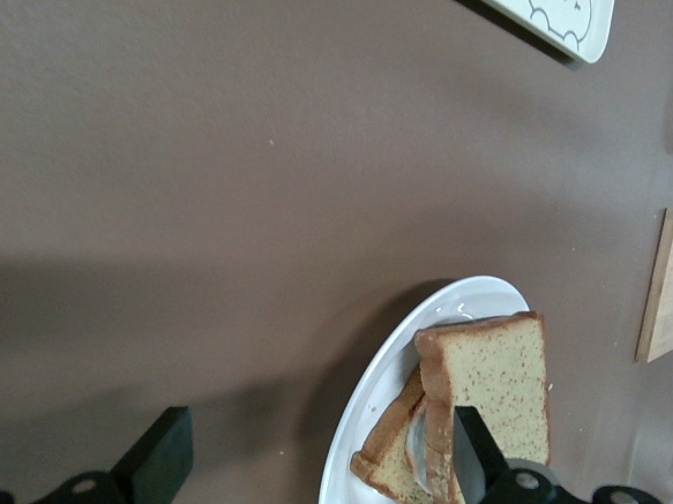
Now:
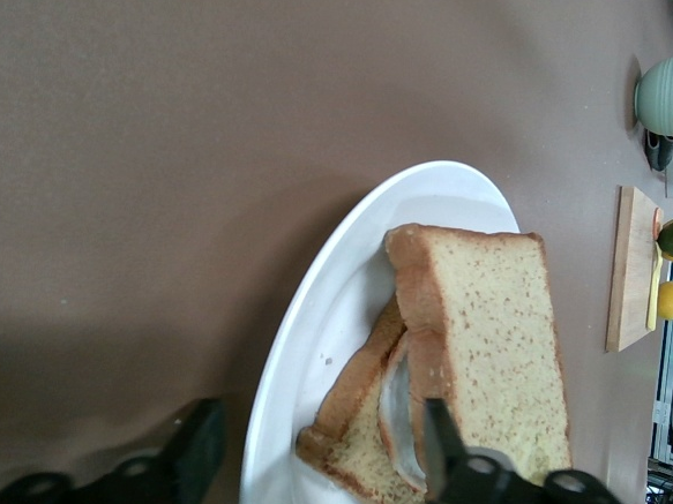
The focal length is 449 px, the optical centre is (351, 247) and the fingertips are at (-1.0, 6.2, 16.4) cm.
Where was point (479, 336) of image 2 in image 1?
[477, 404]
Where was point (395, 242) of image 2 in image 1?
[421, 341]
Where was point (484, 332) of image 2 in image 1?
[481, 401]
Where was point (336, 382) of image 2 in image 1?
[378, 423]
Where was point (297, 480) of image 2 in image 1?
[350, 486]
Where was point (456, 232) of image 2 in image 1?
[466, 332]
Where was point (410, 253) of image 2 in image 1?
[430, 351]
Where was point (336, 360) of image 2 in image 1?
[378, 408]
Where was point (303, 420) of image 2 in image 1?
[355, 447]
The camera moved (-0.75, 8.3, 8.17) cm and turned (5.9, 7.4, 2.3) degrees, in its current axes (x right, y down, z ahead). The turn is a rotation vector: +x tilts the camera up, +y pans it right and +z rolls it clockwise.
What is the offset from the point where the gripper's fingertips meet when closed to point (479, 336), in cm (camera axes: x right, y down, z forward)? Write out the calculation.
Same point in image 1: (477, 404)
Lens distortion: small
Without the rotation = (477, 404) rotated by (-5.9, -7.4, -2.3) degrees = (427, 448)
Shift in y = 448 − 336 = 112 px
Pixels from centre = 448 − 247 = 201 px
Depth = (focal length × move down − pixels from centre × move ahead) / shift = (449 × 8.3 − 201 × 8.17) / 112 = (3726.7 − 1642.17) / 112 = 2084.53 / 112 = 18.6 cm
Right of the camera = (x − centre x) × depth / focal length = (479 − 351) × 18.6 / 449 = 5.3 cm
Down from the camera = (y − centre y) × depth / focal length = (336 − 247) × 18.6 / 449 = 3.7 cm
From the fingertips = (right, down, depth) − fingertips = (5.3, 3.7, 18.6) − (-1.0, 6.2, 16.4) = (6.3, -2.5, 2.2) cm
Would the fingertips close on that exact spot? no
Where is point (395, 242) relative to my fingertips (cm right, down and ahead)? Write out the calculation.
Same point in image 1: (421, 341)
Lens distortion: small
Without the rotation = (421, 341) rotated by (-5.9, -7.4, -2.3) degrees = (368, 387)
Shift in y = 387 − 242 = 145 px
Pixels from centre = 387 − 247 = 140 px
Depth = (focal length × move down − pixels from centre × move ahead) / shift = (449 × 8.3 − 140 × 8.17) / 145 = (3726.7 − 1143.8) / 145 = 2582.9 / 145 = 17.8 cm
Right of the camera = (x − centre x) × depth / focal length = (395 − 351) × 17.8 / 449 = 1.7 cm
Down from the camera = (y − centre y) × depth / focal length = (242 − 247) × 17.8 / 449 = -0.2 cm
From the fingertips = (right, down, depth) − fingertips = (1.7, -0.2, 17.8) − (-1.0, 6.2, 16.4) = (2.7, -6.4, 1.4) cm
Would the fingertips close on that exact spot? no
